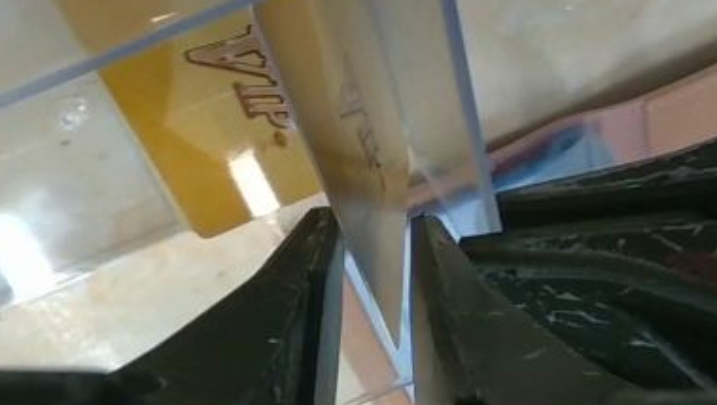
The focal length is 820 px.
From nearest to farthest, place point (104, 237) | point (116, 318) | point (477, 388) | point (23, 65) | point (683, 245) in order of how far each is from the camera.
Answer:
point (477, 388) < point (683, 245) < point (23, 65) < point (104, 237) < point (116, 318)

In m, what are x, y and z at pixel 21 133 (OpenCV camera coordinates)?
(-0.071, -0.015, 0.172)

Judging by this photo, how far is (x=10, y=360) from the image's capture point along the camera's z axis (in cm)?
21.9

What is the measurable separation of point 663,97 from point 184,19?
4.95 inches

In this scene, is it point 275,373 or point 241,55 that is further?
point 241,55

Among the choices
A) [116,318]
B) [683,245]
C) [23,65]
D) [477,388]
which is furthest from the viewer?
[116,318]

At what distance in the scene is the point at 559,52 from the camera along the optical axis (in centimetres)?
20.0

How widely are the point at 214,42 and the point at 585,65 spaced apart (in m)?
0.096

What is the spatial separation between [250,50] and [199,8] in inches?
0.52

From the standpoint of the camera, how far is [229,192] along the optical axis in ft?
0.625

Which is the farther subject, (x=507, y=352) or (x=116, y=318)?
(x=116, y=318)

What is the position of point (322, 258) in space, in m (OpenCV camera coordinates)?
(-0.005, 0.008, 0.118)

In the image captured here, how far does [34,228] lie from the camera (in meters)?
0.191

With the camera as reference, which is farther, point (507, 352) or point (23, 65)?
point (23, 65)

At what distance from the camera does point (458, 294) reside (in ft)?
0.338

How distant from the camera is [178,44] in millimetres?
163

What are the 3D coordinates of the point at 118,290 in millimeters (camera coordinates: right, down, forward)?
(-61, 22, 213)

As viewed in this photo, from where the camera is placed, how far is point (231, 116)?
0.581ft

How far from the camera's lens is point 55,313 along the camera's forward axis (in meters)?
0.212

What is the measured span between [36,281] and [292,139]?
74 millimetres

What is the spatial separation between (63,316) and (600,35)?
0.505ft

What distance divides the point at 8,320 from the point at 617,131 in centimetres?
16.5

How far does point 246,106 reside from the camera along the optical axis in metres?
0.176
